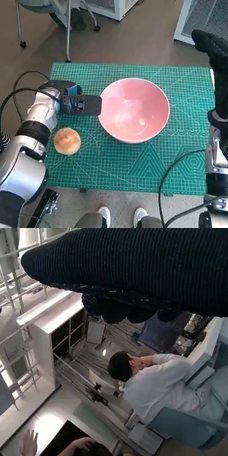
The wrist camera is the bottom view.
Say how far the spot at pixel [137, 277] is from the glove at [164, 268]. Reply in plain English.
distance from the spot at pixel [137, 277] to the glove at [164, 268] is roughly 0.009 m
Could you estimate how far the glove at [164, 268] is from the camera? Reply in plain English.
As far as I can tell, the glove at [164, 268] is 0.061 m from the camera.
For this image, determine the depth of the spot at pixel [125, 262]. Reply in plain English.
The picture puts the spot at pixel [125, 262] at a depth of 0.063 m.
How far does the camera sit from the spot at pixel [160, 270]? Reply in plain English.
Seen from the camera, the spot at pixel [160, 270] lies at a depth of 0.061 m.
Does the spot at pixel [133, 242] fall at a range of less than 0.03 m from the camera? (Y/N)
N
